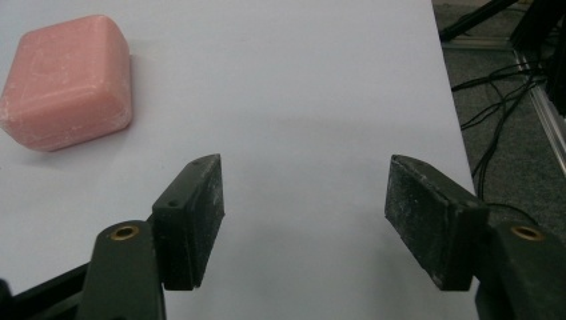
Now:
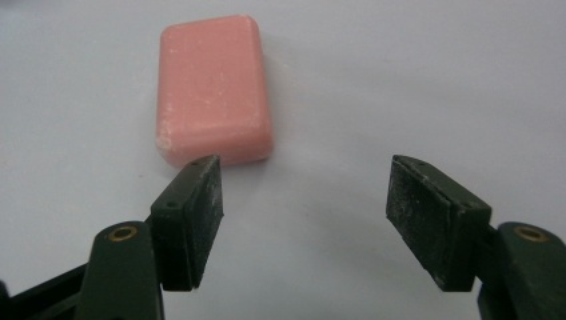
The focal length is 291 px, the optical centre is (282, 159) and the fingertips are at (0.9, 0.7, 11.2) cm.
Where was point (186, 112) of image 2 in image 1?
[27, 87]
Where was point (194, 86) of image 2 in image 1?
[40, 66]
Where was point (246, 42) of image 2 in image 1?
[97, 30]
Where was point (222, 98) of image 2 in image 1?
[64, 70]
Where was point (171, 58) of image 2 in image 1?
[23, 51]
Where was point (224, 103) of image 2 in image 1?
[65, 74]
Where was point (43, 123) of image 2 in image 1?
out of view
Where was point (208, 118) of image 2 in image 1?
[48, 87]
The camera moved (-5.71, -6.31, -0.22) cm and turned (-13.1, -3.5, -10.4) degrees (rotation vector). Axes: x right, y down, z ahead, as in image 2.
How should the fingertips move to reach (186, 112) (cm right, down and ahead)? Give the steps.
Same point in image 1: (27, 87)
Lens distortion: small
With the camera's turn undone = (27, 87) rotated by (13.1, 3.5, 10.4) degrees = (56, -31)
Shift in y = -31 - 112 = -143 px
Pixels from centre = -31 - 159 = -190 px
Depth = (focal length * move down - pixels from centre * move ahead) / shift = (291 * (-6.31) - (-190) * (-0.22)) / (-143) = (-1836.21 - 41.8) / (-143) = -1878.01 / (-143) = 13.1 cm
Right of the camera = (x - centre x) * depth / focal length = (186 - 282) * 13.1 / 291 = -4.3 cm
Down from the camera = (y - centre y) * depth / focal length = (112 - 159) * 13.1 / 291 = -2.1 cm
From the fingertips = (right, down, depth) - fingertips = (-4.3, -2.1, 13.1) - (0.9, 0.7, 11.2) = (-5.2, -2.8, 1.9) cm
Between the fingers? no
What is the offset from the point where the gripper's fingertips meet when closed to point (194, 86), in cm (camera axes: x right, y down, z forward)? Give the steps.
Same point in image 1: (40, 66)
Lens distortion: small
With the camera's turn undone = (40, 66) rotated by (13.1, 3.5, 10.4) degrees = (69, -54)
Shift in y = -54 - 86 = -140 px
Pixels from centre = -54 - 159 = -213 px
Depth = (focal length * move down - pixels from centre * move ahead) / shift = (291 * (-6.31) - (-213) * (-0.22)) / (-140) = (-1836.21 - 46.86) / (-140) = -1883.07 / (-140) = 13.5 cm
Right of the camera = (x - centre x) * depth / focal length = (194 - 282) * 13.5 / 291 = -4.1 cm
Down from the camera = (y - centre y) * depth / focal length = (86 - 159) * 13.5 / 291 = -3.4 cm
From the fingertips = (right, down, depth) - fingertips = (-4.1, -3.4, 13.5) - (0.9, 0.7, 11.2) = (-5.0, -4.1, 2.3) cm
Between the fingers? no
